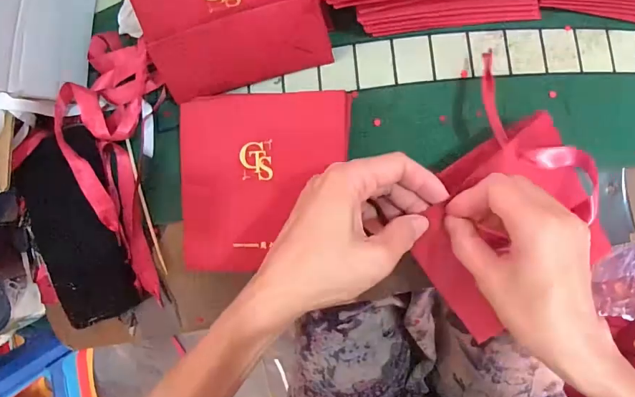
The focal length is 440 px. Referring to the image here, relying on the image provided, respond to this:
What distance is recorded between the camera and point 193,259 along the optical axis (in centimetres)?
36.9

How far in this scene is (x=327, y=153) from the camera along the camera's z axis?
0.335m

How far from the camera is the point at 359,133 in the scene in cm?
35.2

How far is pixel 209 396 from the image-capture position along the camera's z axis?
25.6 centimetres

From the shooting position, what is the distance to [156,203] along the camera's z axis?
0.401 meters

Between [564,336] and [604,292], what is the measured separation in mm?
538

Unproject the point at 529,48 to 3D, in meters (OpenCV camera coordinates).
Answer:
(0.166, -0.129, 0.319)

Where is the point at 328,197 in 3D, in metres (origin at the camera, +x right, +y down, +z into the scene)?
(0.006, -0.001, 0.252)

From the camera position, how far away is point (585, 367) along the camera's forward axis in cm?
21.4

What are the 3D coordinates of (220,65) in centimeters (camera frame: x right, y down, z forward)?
(-8.3, -10.8, 34.7)

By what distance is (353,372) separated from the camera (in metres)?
0.420

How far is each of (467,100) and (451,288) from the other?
151 millimetres

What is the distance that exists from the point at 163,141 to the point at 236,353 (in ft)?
0.733

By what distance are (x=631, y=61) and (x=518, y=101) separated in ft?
0.370

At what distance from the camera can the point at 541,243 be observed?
216mm

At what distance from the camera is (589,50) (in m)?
0.303

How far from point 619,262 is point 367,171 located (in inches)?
22.63
